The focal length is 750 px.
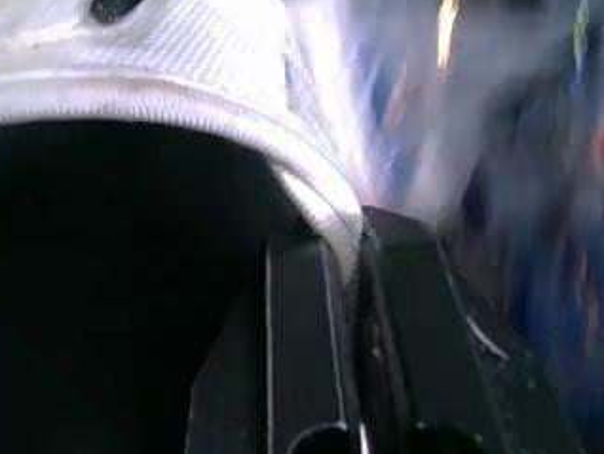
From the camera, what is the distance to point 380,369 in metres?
0.073

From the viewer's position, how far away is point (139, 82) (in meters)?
0.080

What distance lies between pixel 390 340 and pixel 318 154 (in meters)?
0.026

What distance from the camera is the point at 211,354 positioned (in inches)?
2.83

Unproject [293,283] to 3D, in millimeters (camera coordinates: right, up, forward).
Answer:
(-1, -6, 76)

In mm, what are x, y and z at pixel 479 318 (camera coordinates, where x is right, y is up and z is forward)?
(18, -9, 75)

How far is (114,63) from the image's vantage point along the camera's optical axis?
0.084 metres

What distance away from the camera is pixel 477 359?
0.227ft

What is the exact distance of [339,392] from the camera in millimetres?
66

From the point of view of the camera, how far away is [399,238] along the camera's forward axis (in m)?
0.085

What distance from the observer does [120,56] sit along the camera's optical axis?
0.085 m

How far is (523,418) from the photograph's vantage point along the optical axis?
2.59 inches

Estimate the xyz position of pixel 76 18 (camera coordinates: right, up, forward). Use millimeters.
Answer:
(-31, 29, 98)
